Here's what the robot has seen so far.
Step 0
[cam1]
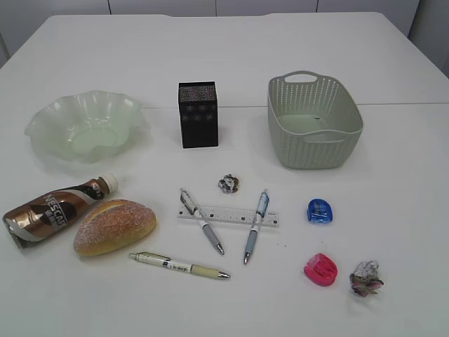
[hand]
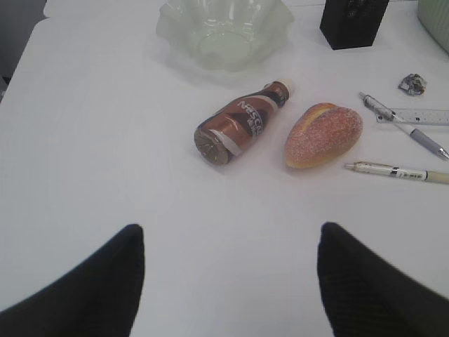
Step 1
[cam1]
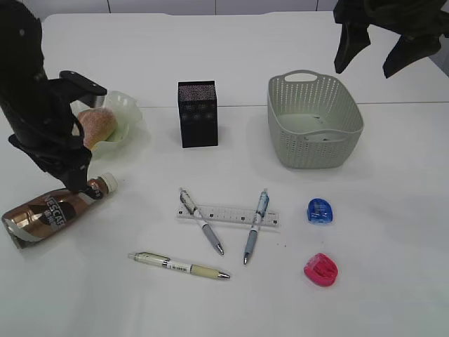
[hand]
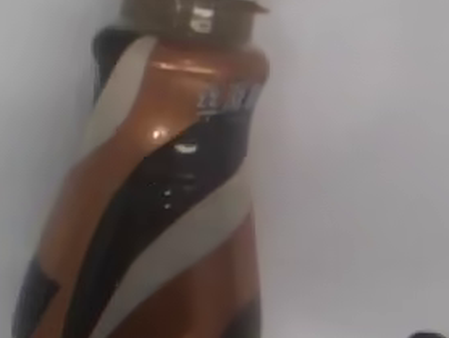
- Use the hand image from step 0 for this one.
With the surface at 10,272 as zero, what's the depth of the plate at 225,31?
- 266 mm
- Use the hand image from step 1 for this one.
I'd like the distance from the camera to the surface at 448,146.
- 199 mm
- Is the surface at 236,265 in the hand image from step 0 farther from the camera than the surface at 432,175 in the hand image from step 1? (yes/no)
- yes
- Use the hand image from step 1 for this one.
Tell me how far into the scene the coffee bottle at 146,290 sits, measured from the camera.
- 155 mm
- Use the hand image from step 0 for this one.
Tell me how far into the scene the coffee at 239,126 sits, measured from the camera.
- 408 mm
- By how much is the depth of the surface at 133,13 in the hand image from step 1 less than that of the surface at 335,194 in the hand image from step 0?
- 257 mm
